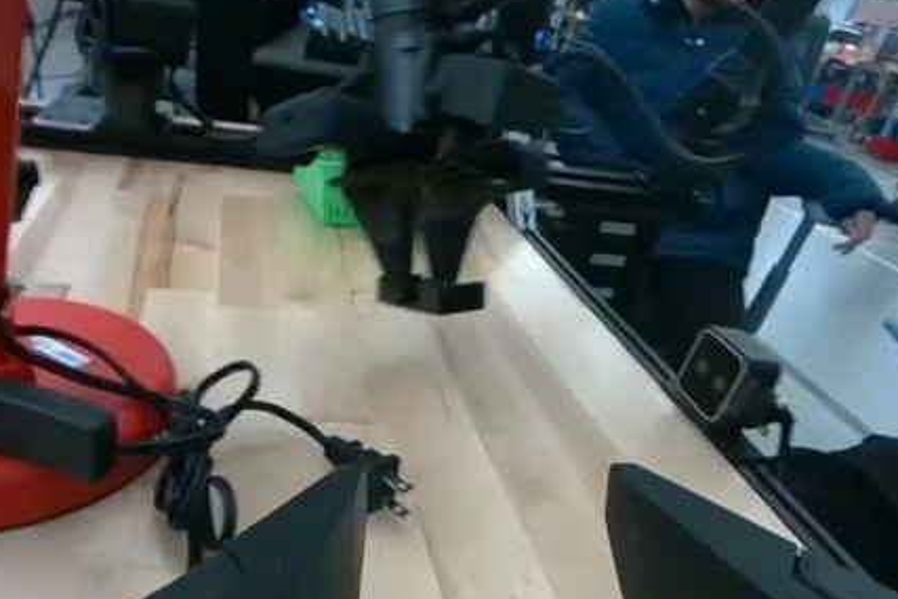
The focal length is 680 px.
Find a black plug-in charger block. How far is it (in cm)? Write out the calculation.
Location: (15, 419)
Edge pixels: (21, 460), (41, 387)
Size in the image = √((41 - 21)² + (460 - 387)²) = 76 px
True size ≈ 2.7 cm
Depth = focal length · true size / size in the image = 680 · 2.7 / 76 = 24.2 cm
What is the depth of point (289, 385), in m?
0.364
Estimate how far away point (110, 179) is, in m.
0.580
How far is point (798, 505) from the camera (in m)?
0.350
